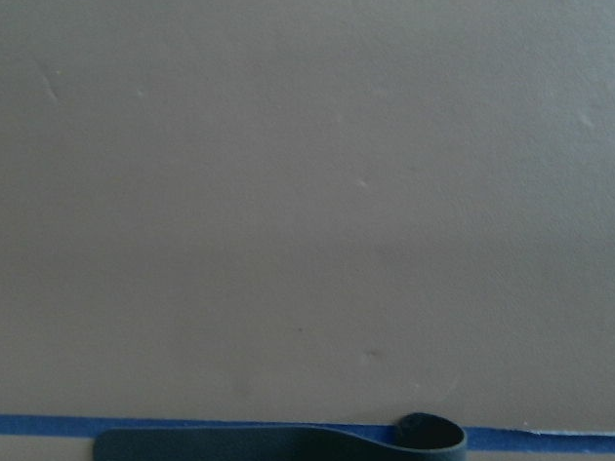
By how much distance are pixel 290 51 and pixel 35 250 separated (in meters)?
0.151

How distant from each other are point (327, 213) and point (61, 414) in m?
0.157

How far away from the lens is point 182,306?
204mm

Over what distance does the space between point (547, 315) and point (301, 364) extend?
10.4cm

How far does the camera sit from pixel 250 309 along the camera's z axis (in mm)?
200

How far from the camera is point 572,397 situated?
18.2cm

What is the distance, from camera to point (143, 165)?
206mm

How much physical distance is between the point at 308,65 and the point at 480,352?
14.1cm

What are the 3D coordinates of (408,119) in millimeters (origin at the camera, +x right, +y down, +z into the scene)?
(43, -47, 190)

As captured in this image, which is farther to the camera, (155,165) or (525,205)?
(155,165)

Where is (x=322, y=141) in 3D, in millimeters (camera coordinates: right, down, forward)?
(7, -38, 195)

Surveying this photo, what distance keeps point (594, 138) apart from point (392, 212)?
3.35 inches

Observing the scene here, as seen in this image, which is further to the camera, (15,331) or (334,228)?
(15,331)

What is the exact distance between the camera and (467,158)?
0.612ft

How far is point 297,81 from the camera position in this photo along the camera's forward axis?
0.644 ft

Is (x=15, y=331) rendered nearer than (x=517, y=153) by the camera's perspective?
No

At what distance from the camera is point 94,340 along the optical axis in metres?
0.210

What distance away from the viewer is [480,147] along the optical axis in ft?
0.609

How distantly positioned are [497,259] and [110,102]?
7.26 inches

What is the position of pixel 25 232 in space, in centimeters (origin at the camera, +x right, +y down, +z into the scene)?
(-13.4, 0.1, 21.5)

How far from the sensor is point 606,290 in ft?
0.589
